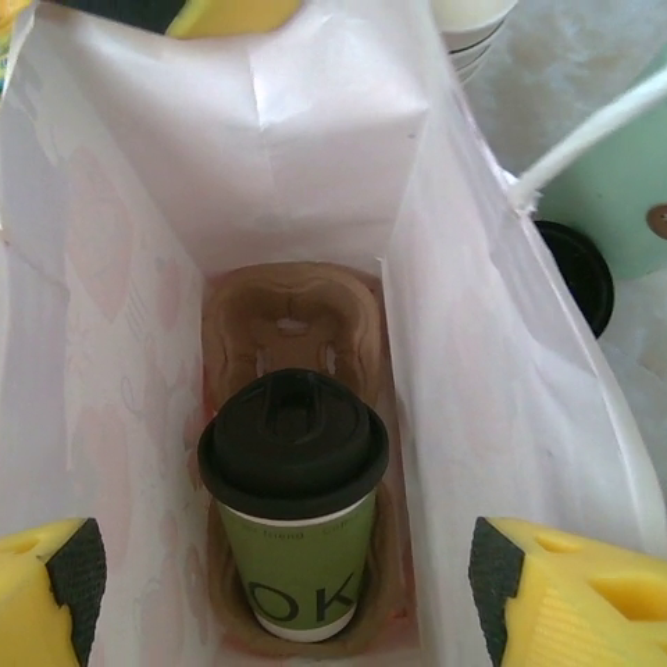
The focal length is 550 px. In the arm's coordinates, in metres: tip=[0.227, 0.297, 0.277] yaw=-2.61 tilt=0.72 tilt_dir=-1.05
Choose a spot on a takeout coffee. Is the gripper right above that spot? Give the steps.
Takeout coffee: pixel (292, 521)
Spot straight below the gripper: (283, 515)
Gap right in the picture ≈ 0.003 m
Gap up in the picture ≈ -0.002 m
Picture right, in the arm's axes = (cos(yaw), sin(yaw)) = (cos(-2.61), sin(-2.61)) = (-0.862, -0.507)
Picture up, in the arm's axes = (-sin(yaw), cos(yaw)) = (0.507, -0.862)
Move = gap right × picture right + gap up × picture up = 0.003 × (-0.862, -0.507) + (-0.002) × (0.507, -0.862) = (-0.004, 0.000) m
Target = tip + move = (0.227, 0.297) + (-0.004, 0.000) = (0.223, 0.297) m
Distance to move = √((-0.004)² + 0.000²) = 0.004 m
Lined up (within 0.02 m)? 0.004 < 0.02, so yes
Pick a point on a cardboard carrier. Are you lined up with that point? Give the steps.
Cardboard carrier: pixel (292, 313)
Spot straight below the gripper: (283, 515)
Gap right in the picture ≈ 0.005 m
Gap up in the picture ≈ 0.112 m
Picture right, in the arm's axes = (cos(yaw), sin(yaw)) = (cos(-2.61), sin(-2.61)) = (-0.862, -0.507)
Picture up, in the arm's axes = (-sin(yaw), cos(yaw)) = (0.507, -0.862)
Move = gap right × picture right + gap up × picture up = 0.005 × (-0.862, -0.507) + 0.112 × (0.507, -0.862) = (0.052, -0.099) m
Target = tip + move = (0.227, 0.297) + (0.052, -0.099) = (0.279, 0.198) m
Distance to move = √(0.052² + (-0.099)²) = 0.112 m
Lined up (within 0.02 m)? 0.112 ≥ 0.02, so no
